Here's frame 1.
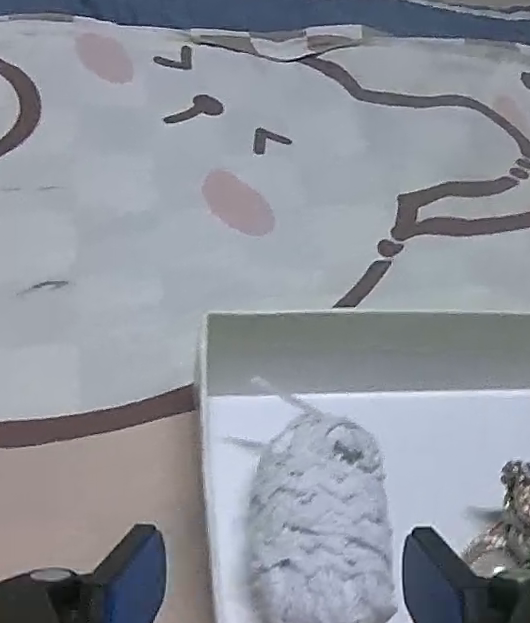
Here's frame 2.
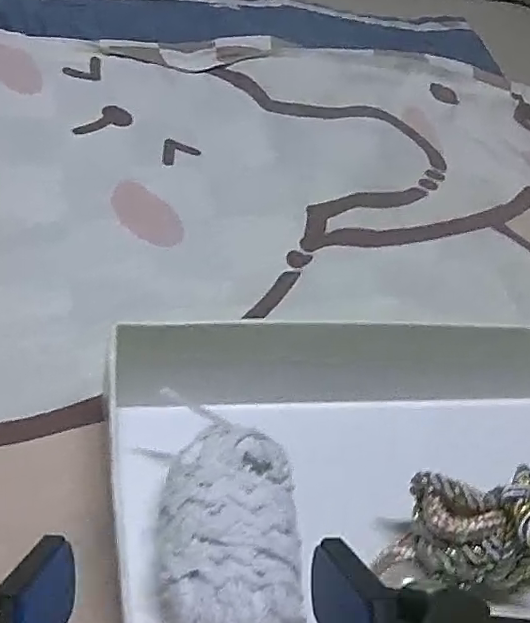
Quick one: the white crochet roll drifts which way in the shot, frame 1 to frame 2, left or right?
Left.
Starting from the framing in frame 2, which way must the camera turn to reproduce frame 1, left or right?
Left.
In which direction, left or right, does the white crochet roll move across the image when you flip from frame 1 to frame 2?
Left.
